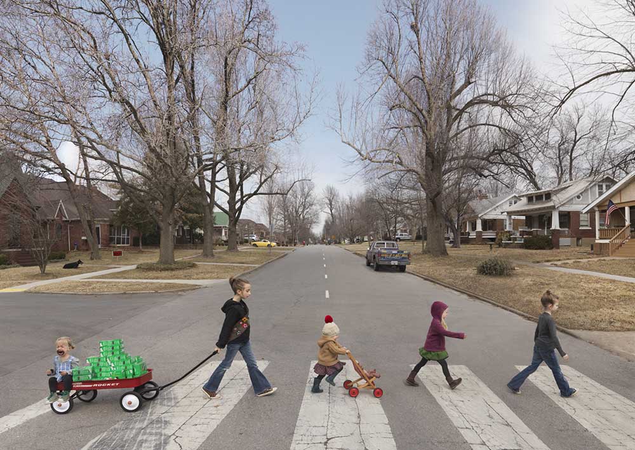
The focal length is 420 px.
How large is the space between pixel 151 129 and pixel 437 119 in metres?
16.8

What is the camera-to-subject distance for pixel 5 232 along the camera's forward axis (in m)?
30.6

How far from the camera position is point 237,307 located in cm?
501

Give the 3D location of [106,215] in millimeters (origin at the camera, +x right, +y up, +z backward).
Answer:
(-22298, 1043, -44812)

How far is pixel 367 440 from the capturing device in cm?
389

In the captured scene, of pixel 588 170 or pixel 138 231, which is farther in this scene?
pixel 138 231

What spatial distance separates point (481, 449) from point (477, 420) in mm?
679

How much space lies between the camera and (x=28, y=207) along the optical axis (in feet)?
94.1

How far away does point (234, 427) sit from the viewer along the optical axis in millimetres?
4242

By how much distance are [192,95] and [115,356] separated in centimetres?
2218

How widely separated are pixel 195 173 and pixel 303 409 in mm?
17412

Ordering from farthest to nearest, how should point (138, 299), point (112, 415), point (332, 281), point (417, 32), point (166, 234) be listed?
point (417, 32) > point (166, 234) > point (332, 281) > point (138, 299) > point (112, 415)

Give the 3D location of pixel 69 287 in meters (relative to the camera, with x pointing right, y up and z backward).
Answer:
(-9.55, -2.41, -16.30)

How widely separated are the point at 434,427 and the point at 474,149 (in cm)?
2506

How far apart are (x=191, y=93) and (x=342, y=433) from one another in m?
23.9

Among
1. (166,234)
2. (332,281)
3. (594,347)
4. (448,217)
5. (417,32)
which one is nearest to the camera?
(594,347)

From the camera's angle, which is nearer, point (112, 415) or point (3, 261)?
point (112, 415)

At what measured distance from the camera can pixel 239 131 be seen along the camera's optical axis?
22344 millimetres

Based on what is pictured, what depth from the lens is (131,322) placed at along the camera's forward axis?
9938 millimetres

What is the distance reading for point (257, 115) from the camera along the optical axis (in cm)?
2498

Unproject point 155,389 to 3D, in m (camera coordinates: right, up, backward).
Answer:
(-1.87, -1.90, -4.88)

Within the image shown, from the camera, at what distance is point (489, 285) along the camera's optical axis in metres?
15.3

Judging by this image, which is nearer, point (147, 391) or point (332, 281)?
point (147, 391)
